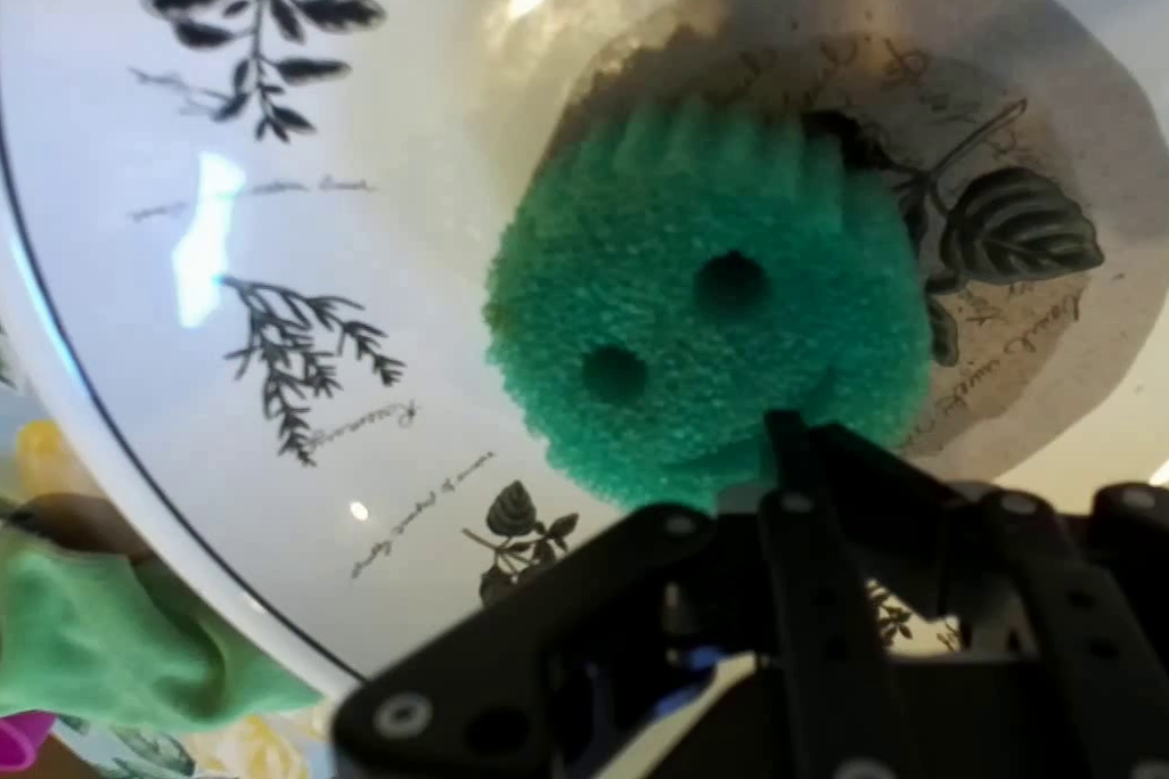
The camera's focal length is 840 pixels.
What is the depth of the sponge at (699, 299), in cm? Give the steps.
True size: about 8.7 cm
Edges: (500, 369), (904, 229)
Apparent size = sqrt((904 - 500)^2 + (369 - 229)^2) = 428 px
Depth = focal length * true size / apparent size = 840 * 8.7 / 428 = 17.1 cm
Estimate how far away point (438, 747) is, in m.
0.08
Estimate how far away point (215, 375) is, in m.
0.21
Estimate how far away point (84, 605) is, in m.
0.32
